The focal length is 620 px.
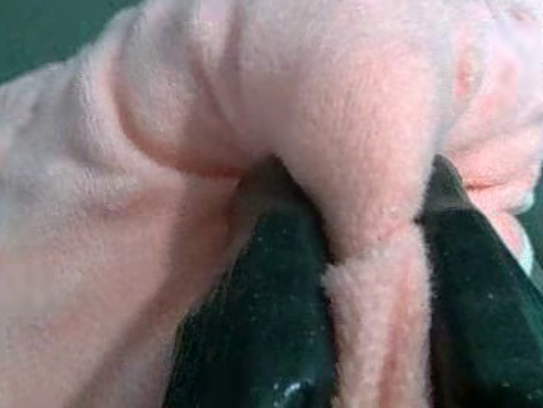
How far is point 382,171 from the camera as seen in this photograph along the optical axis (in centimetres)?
6.7

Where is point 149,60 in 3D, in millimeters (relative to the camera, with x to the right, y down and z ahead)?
(-20, -24, 102)

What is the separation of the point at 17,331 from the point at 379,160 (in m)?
0.07

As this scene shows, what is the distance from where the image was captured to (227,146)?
3.70 inches

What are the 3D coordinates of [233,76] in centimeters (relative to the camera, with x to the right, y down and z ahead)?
(-0.5, -1.9, 8.8)

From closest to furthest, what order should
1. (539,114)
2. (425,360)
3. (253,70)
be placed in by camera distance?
(425,360)
(253,70)
(539,114)

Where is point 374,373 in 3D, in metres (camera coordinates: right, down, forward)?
(0.010, 0.016, 0.062)

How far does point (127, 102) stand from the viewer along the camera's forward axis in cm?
10.4

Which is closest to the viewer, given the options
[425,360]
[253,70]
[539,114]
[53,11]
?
[425,360]

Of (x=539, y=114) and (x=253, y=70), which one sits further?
(x=539, y=114)

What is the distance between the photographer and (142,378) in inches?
3.46

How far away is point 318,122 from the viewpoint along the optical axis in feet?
0.24

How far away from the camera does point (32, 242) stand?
10.8 cm

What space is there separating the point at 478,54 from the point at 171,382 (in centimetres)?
7.0

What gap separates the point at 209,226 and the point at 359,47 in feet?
0.13

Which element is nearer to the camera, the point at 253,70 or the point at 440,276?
the point at 440,276

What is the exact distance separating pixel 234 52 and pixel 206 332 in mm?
43

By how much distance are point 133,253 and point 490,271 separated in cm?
5.9

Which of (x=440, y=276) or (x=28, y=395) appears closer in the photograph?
(x=440, y=276)

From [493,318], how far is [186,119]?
57 mm

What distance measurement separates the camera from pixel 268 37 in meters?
0.08

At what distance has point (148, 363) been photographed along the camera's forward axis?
89mm

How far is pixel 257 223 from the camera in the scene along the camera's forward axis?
0.07m
